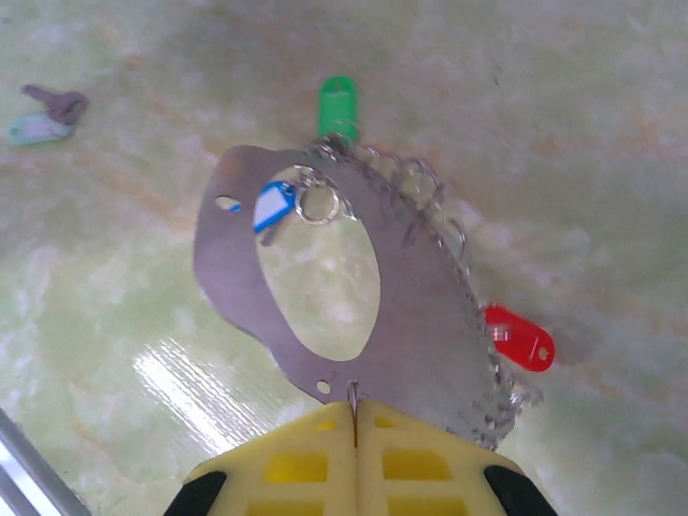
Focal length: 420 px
From the camera's view, to catch the blue tag at 34,128 before it topples sideways into the red tag at 521,341, put the support on its right or left side?
Right.
Does moving the red tag at 521,341 a short way to the left in the image take it farther from the blue tag at 34,128?
No.
